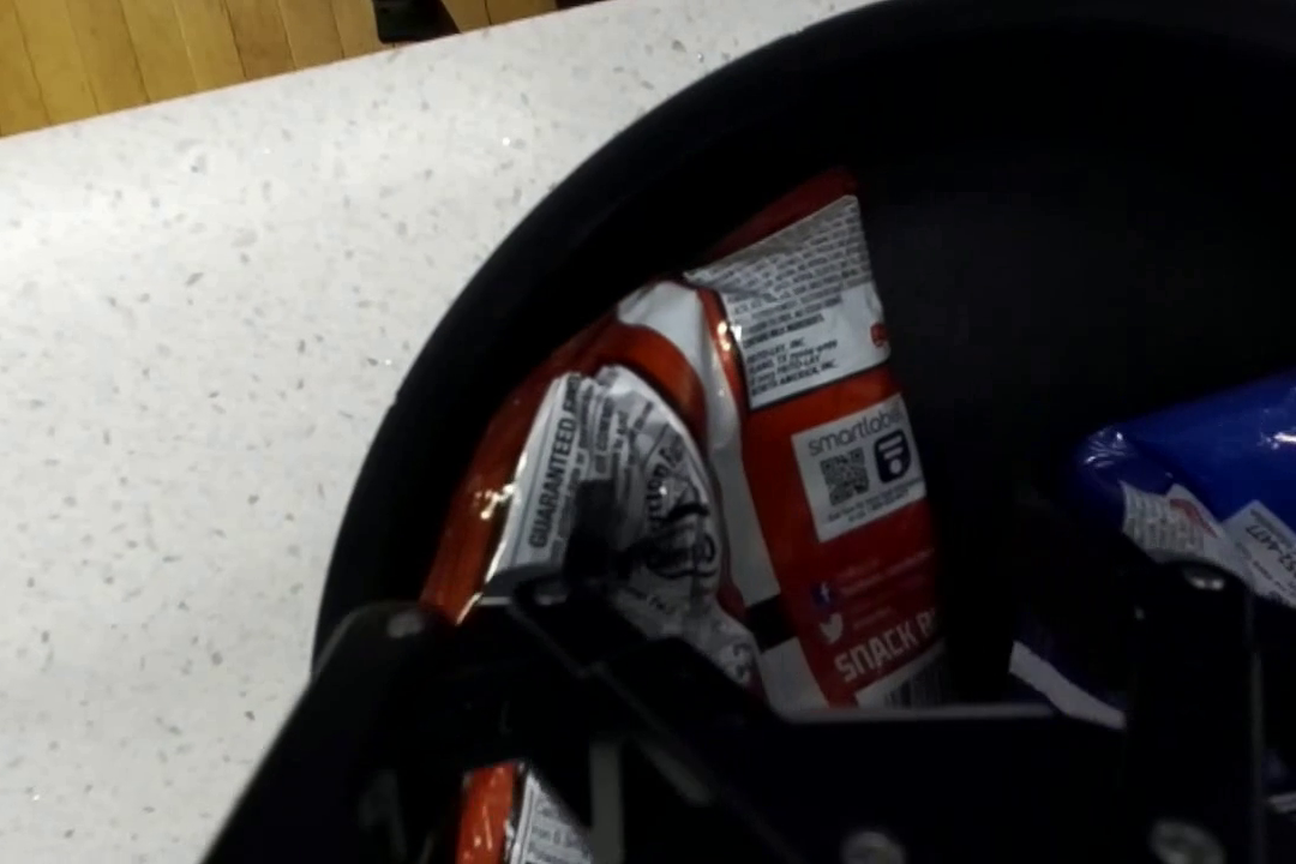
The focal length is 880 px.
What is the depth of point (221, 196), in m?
0.20
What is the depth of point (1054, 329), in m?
0.21
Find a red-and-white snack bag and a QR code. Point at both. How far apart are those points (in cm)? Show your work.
Red-and-white snack bag: pixel (713, 403), depth ≈ 16.9 cm
QR code: pixel (846, 478), depth ≈ 18.3 cm
Difference across the image ≈ 3.3 cm
Depth difference = 18.3 - 16.9 = 1.4 cm
Total distance = sqrt(difference across the image^2 + depth difference^2) = sqrt(3.3^2 + 1.4^2) = 3.6 cm
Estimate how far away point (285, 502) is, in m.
0.21
